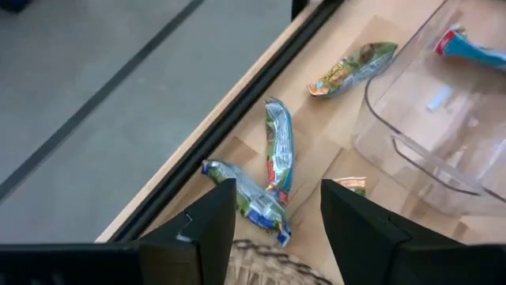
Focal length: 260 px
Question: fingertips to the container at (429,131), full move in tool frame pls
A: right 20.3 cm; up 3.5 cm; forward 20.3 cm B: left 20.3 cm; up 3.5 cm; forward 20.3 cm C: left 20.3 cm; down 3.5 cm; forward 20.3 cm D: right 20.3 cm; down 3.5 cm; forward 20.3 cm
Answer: D

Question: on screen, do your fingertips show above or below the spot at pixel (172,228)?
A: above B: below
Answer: A

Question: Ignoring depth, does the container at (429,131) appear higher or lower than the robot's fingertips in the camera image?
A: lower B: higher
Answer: B

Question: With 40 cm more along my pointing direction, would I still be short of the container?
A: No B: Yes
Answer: A

